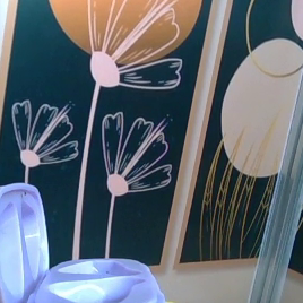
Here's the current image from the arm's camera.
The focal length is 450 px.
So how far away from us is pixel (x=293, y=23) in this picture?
The range from the camera to pixel (x=293, y=23) is 33.0 inches.

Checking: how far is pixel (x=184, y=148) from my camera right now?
Pixel (x=184, y=148) lies at roughly 29.1 inches from the camera.

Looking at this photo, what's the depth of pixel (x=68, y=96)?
From the viewpoint of this photo, pixel (x=68, y=96) is 23.4 inches away.

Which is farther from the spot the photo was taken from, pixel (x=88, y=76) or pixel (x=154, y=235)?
Of pixel (x=88, y=76) and pixel (x=154, y=235), the more remote from the camera is pixel (x=154, y=235).

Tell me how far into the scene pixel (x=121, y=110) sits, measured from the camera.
As far as I can tell, pixel (x=121, y=110) is 25.6 inches from the camera.

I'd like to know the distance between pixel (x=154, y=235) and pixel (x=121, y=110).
As the crow flies, pixel (x=154, y=235) to pixel (x=121, y=110) is 8.7 inches.

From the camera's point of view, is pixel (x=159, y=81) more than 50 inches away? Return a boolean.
False

